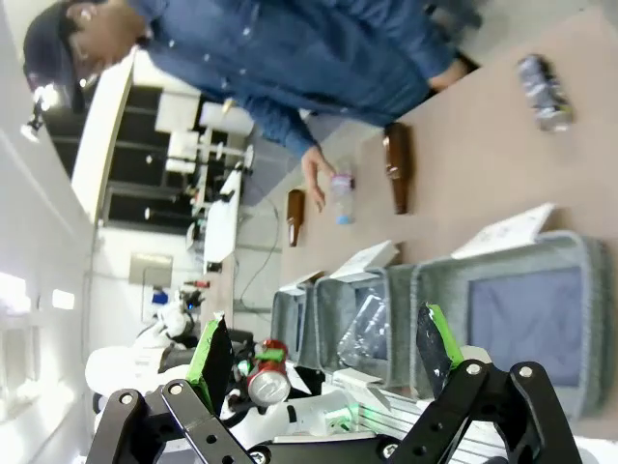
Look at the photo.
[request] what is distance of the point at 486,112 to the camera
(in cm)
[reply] About 52.4 cm.
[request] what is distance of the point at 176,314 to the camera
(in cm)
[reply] About 210.0 cm.
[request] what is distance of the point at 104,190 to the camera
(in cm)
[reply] About 526.0 cm.
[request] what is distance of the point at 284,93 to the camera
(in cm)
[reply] About 77.0 cm.
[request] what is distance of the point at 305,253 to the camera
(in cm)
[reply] About 113.7 cm.
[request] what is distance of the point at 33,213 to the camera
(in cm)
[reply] About 249.7 cm.
